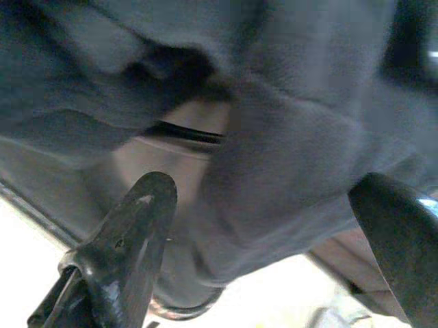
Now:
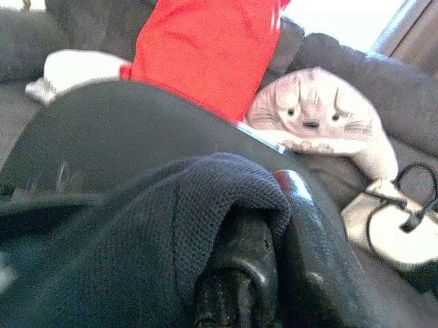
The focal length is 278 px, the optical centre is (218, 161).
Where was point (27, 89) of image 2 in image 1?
out of view
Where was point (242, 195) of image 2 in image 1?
moved
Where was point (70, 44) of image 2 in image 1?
out of view
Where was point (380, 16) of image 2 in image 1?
out of view
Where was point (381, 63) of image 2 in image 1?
out of view
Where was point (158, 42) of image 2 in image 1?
out of view
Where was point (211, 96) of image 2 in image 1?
out of view
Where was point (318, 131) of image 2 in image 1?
out of view
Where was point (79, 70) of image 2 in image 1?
out of view
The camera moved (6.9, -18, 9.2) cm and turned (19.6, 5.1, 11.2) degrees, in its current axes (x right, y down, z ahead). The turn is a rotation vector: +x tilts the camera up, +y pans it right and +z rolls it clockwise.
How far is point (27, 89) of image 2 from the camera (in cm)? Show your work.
Same point in image 1: out of view, so can't triangulate
Depth ≈ 69.2 cm
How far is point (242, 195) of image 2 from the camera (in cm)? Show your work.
Same point in image 1: it moved, so can't triangulate
Depth ≈ 6.2 cm
